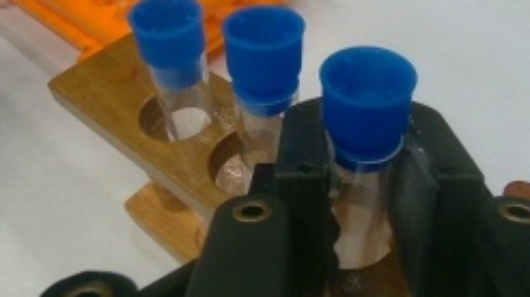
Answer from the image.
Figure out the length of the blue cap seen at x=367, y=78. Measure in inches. 0.7 in
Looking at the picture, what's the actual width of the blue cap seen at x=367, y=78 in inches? 0.5 in
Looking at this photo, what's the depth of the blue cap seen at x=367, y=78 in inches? 2.8 in
